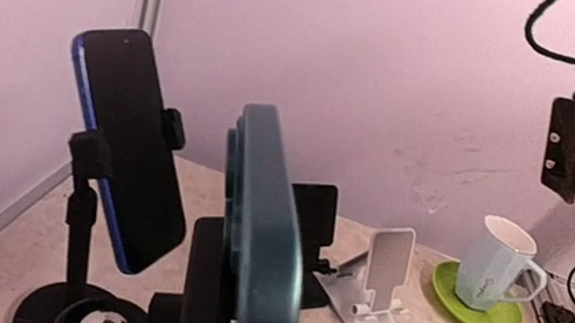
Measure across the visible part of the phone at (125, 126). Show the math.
Real size ≈ 14.5 cm
Edge pixels: (108, 30), (151, 261)
Apparent size = sqrt((151 - 108)^2 + (261 - 30)^2) = 235 px
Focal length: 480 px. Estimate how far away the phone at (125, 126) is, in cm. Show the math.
Distance = focal length * real size / apparent size = 480 * 14.5 / 235 = 29.6 cm
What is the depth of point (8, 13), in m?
0.426
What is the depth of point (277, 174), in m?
0.082
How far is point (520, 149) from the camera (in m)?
0.652
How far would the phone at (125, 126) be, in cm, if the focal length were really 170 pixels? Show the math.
Distance = focal length * real size / apparent size = 170 * 14.5 / 235 = 10.5 cm
